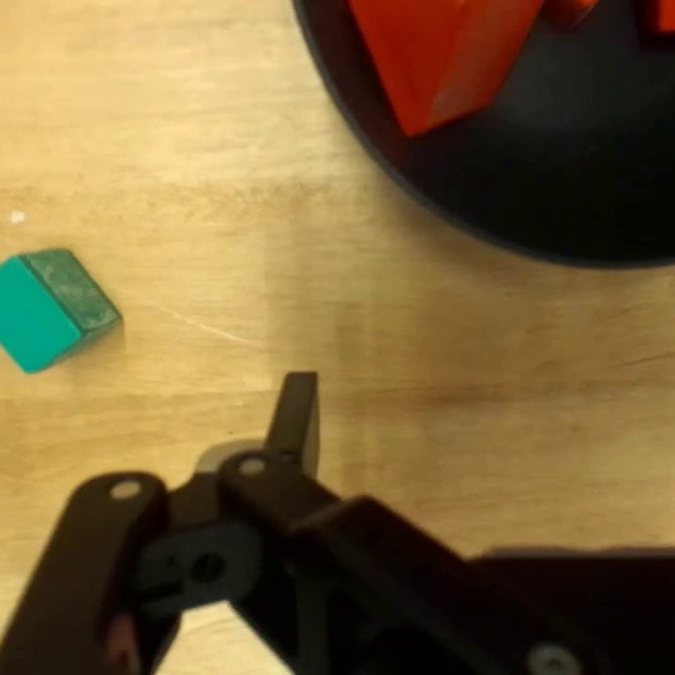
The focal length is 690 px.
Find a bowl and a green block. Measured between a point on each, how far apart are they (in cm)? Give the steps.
Bowl: at (652, 146), depth ≈ 21.9 cm
Green block: at (44, 310), depth ≈ 21.7 cm
Gap across the image ≈ 20.0 cm
Depth gap = 21.9 − 21.7 = 0.2 cm
Straight-line distance = √(gap across the image² + depth gap²) = √(20.0² + 0.2²) = 20.0 cm
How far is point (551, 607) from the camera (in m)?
0.083
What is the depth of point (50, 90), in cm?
23.6
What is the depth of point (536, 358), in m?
0.251
